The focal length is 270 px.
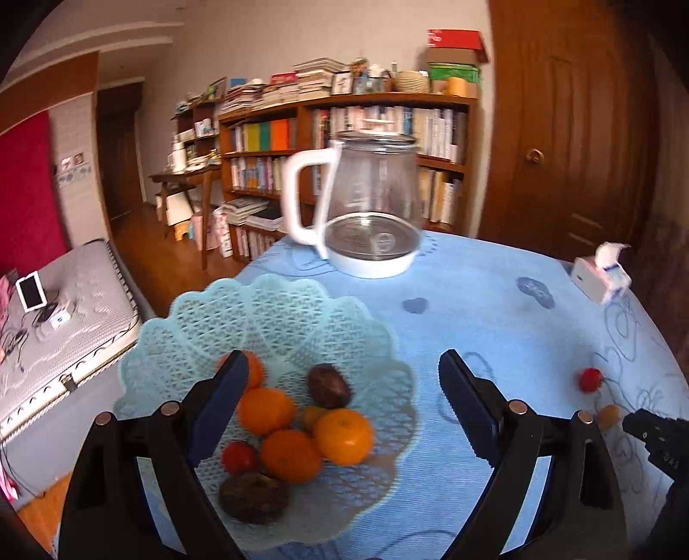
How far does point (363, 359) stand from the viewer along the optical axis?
207mm

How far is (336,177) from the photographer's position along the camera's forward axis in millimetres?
316

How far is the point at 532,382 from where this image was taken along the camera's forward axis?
20.2 cm

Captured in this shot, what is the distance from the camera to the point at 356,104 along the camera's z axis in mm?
977

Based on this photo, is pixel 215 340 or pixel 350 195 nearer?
pixel 215 340

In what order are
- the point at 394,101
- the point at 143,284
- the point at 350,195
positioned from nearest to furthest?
the point at 350,195 → the point at 394,101 → the point at 143,284

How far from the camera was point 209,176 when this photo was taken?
1.610 m

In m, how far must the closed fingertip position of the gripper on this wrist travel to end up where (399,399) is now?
0.067

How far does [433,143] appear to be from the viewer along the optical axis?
906 millimetres

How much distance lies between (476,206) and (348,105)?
2.449 ft

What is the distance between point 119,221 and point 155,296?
3.208 meters

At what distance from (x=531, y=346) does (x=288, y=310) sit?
26.8 centimetres

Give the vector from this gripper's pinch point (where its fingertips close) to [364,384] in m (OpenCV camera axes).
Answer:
(0.018, 0.044, 0.065)

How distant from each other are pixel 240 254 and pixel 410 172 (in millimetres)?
1882

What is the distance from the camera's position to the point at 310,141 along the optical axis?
121.4cm

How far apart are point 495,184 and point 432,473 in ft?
3.828

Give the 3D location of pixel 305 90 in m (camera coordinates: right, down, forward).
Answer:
(-0.175, -0.916, 1.017)

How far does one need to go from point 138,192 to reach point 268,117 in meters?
4.426

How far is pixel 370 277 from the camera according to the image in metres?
0.351

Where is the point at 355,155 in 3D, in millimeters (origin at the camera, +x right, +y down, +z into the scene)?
(15, -153, 295)

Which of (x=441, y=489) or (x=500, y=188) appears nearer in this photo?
(x=441, y=489)

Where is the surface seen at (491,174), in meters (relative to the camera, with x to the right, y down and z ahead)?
(0.654, -0.472, 0.958)

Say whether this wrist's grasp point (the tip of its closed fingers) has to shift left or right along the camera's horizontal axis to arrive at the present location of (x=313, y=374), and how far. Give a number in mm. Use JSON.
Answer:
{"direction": "left", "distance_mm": 21}

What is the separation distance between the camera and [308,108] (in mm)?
1092

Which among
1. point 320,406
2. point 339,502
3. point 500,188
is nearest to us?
point 339,502

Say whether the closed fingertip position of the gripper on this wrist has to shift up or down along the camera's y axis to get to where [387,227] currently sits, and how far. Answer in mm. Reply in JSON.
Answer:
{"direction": "up", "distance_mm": 103}

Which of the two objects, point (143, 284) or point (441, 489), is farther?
point (143, 284)
